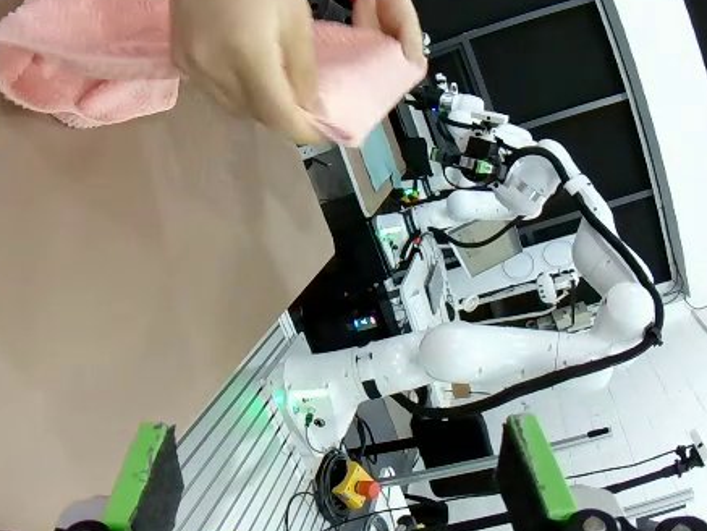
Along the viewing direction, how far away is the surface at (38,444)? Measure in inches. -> 16.3 inches
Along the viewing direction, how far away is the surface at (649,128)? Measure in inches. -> 147.1 inches
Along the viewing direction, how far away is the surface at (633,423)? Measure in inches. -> 112.0 inches
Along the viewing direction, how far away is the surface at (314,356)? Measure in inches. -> 45.9 inches
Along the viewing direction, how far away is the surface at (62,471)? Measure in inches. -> 16.9 inches
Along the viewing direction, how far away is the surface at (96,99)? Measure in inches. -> 21.4 inches
